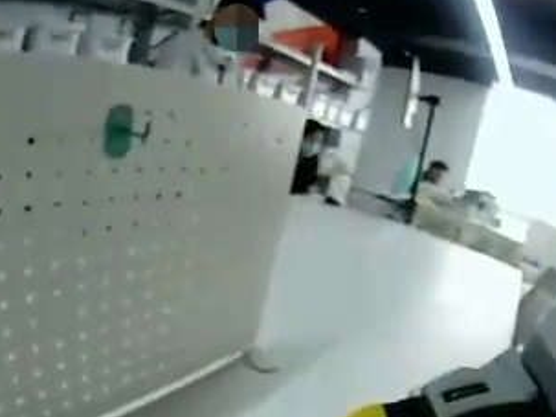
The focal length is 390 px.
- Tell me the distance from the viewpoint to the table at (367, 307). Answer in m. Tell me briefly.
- In this image, the depth of the table at (367, 307) is roughly 0.833 m.
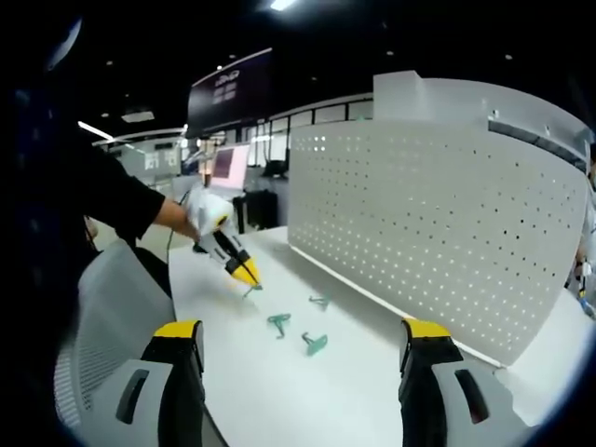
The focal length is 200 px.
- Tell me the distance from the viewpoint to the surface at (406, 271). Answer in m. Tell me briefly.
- In this image, the depth of the surface at (406, 271) is roughly 0.332 m.
